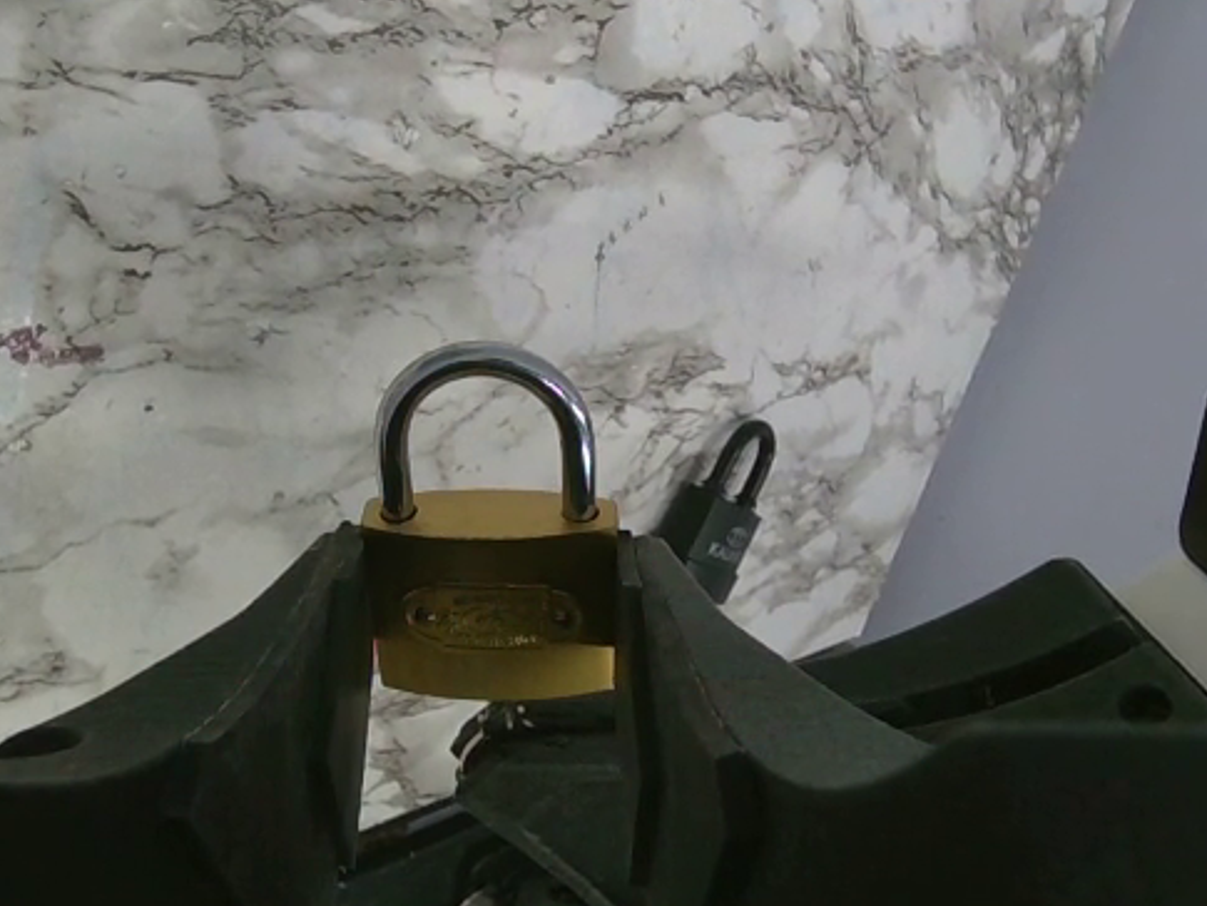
With view-space z negative in front of the camera, would the black padlock @ (708, 526) or the brass padlock @ (491, 583) have a z of greater magnitude? Select the black padlock @ (708, 526) or the brass padlock @ (491, 583).
(A) the black padlock
(B) the brass padlock
(A) the black padlock
A tray lid slides in from the camera's right side. Which is hidden first: the brass padlock @ (491, 583) or the black padlock @ (708, 526)?
(A) the brass padlock
(B) the black padlock
(B) the black padlock
Would a hand coming straight in from the left edge of the frame pass the brass padlock @ (491, 583)'s horizontal position before reaching the black padlock @ (708, 526)'s?
(A) no
(B) yes
(B) yes
